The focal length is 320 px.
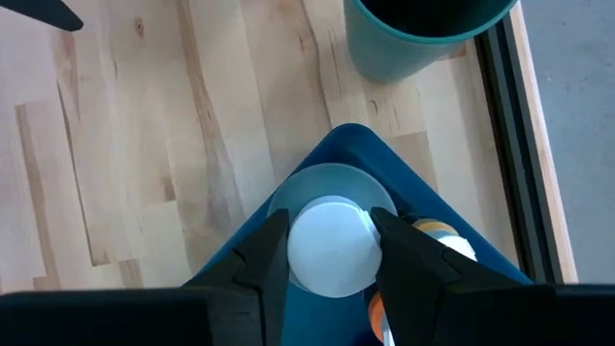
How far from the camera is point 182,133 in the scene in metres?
0.272

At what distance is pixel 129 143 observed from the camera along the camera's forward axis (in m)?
0.275

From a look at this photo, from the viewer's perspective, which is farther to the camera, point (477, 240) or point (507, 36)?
point (507, 36)

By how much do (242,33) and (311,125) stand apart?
99 mm

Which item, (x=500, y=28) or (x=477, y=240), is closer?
(x=477, y=240)

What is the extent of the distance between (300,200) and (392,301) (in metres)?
0.046

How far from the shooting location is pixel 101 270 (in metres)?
0.277

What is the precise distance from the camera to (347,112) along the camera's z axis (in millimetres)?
264

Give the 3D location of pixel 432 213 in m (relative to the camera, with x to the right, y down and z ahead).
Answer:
(0.081, 0.026, 0.205)

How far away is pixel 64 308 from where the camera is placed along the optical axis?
1.31 inches

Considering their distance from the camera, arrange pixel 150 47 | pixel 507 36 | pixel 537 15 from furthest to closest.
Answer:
pixel 537 15 > pixel 150 47 > pixel 507 36

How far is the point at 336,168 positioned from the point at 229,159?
6.75 inches

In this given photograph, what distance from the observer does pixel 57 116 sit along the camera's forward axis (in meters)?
0.279

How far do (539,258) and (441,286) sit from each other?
23.7 cm

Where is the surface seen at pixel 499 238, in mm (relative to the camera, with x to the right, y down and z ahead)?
(156, 54, 257)

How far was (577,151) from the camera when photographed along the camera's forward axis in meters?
1.063

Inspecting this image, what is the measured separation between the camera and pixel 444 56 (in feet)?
0.853

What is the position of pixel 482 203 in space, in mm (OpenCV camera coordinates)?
(143, 24, 258)

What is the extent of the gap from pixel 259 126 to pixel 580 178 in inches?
49.15

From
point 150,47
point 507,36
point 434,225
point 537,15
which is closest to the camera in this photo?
point 434,225

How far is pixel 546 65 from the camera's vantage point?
3.496 ft

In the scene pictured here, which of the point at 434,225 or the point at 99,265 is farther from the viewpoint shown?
the point at 99,265

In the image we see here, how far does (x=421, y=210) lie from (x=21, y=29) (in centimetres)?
37.3
